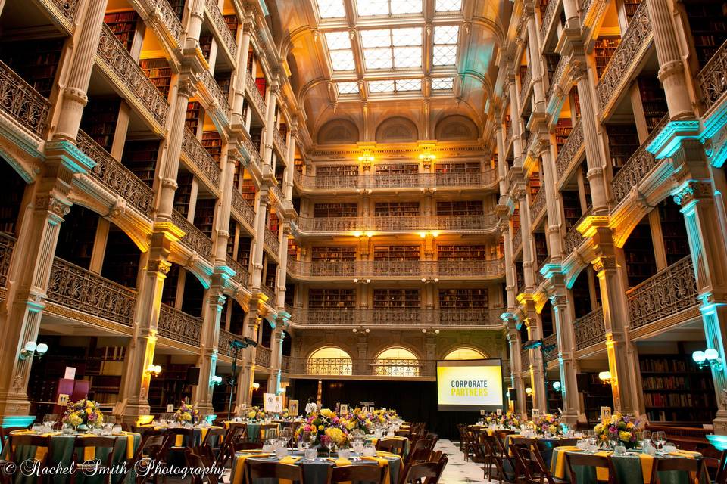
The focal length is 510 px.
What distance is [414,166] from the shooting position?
78.7 feet

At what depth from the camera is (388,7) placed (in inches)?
725

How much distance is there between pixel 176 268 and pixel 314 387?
10880 millimetres

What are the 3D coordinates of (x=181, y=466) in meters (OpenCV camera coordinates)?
(-2.88, 3.56, 8.10)

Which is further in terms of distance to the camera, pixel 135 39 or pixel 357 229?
pixel 357 229

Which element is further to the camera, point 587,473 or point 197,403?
point 197,403

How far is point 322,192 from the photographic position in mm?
23266

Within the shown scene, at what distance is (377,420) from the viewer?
31.9 feet

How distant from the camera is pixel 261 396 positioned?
18672 millimetres

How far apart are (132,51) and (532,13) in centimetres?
1099

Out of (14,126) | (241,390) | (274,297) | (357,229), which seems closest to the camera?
(14,126)

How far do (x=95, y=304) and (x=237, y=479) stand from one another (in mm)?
5246

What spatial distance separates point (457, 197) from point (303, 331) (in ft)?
30.1

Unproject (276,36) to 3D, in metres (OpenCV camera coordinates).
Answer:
(-3.18, -7.47, 18.61)

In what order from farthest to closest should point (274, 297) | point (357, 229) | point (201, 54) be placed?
point (357, 229), point (274, 297), point (201, 54)

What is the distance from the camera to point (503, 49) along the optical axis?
1789cm

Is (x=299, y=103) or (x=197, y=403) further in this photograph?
(x=299, y=103)

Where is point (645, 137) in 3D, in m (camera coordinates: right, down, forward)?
(4.66, -1.73, 8.45)

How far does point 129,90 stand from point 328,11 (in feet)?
36.6

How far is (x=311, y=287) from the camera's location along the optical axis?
2298 cm

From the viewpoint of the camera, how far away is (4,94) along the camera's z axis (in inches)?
255

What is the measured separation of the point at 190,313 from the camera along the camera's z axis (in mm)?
13672

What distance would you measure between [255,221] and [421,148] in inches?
401
